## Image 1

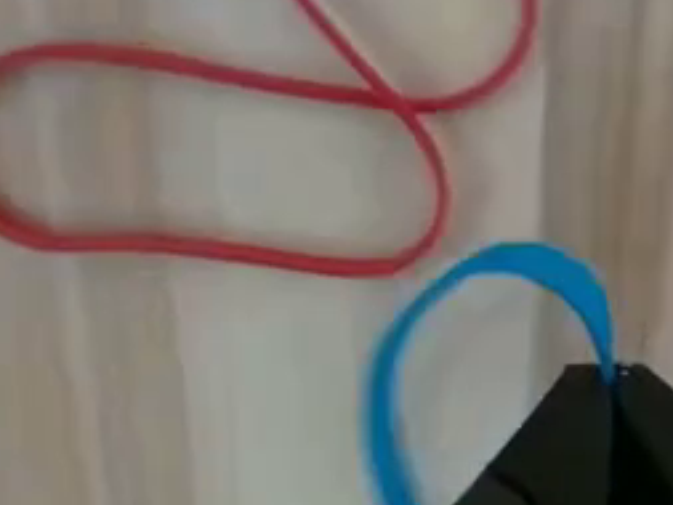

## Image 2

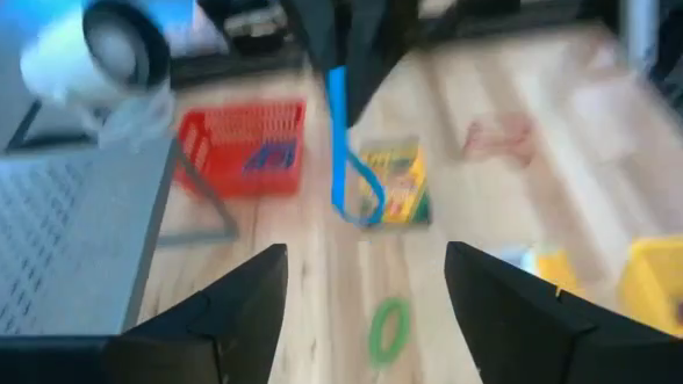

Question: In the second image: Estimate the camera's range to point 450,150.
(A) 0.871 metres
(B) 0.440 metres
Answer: B

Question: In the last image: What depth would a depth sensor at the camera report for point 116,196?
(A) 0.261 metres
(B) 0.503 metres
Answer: A

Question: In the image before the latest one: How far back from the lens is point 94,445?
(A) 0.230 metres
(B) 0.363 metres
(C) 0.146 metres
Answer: C

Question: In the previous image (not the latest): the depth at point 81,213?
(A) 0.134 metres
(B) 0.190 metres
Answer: A

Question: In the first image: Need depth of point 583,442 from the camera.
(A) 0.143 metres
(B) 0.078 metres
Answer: B

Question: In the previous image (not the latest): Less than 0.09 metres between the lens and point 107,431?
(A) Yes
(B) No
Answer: B

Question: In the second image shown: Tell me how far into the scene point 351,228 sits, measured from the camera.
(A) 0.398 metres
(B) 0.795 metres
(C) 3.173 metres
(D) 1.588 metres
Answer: A

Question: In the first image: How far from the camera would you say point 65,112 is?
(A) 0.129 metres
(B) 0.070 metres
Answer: A

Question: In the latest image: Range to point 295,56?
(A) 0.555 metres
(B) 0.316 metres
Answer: A

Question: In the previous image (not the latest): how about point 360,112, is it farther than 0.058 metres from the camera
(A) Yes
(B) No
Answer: A

